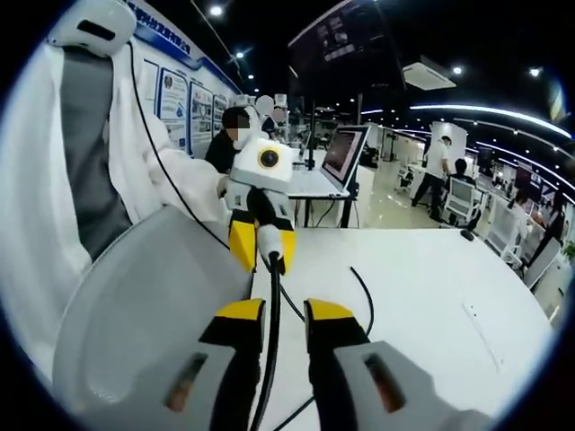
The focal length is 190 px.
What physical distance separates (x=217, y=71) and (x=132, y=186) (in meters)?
3.81

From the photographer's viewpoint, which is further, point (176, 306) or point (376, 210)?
point (376, 210)

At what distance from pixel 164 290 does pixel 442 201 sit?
3.74 m

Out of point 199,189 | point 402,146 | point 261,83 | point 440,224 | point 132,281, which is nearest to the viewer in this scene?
point 132,281

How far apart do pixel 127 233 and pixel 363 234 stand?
697mm

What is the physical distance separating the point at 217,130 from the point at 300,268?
11.427 ft

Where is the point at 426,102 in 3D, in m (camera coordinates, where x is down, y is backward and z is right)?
(-2.995, -3.345, 3.703)

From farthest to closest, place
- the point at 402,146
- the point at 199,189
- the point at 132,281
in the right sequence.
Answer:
the point at 402,146
the point at 199,189
the point at 132,281

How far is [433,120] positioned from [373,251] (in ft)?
20.29

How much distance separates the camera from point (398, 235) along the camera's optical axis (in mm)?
671

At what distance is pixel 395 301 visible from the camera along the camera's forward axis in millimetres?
373

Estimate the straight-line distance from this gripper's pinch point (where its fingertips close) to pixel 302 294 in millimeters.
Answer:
307

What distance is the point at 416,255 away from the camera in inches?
21.36

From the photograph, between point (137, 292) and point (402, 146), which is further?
point (402, 146)

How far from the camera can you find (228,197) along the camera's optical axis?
20.0cm

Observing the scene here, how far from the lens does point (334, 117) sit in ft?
13.83

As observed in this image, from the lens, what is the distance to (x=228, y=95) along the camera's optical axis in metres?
3.44

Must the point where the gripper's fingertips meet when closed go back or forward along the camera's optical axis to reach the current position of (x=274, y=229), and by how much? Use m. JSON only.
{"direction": "forward", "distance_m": 0.040}

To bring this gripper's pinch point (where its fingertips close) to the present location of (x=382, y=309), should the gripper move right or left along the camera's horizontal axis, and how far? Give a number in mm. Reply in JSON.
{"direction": "right", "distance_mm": 213}

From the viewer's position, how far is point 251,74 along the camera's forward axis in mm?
3545

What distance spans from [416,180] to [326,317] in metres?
4.22

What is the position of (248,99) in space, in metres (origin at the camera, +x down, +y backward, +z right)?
(-2.698, -3.750, -0.918)

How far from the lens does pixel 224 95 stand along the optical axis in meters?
3.19

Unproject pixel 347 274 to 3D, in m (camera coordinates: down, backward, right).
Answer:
(0.160, -0.472, 0.159)

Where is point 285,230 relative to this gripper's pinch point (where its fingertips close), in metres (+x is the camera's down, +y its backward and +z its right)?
(-0.046, -0.064, -0.007)

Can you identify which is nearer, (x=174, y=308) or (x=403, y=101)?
(x=174, y=308)

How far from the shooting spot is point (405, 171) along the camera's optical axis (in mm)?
3648
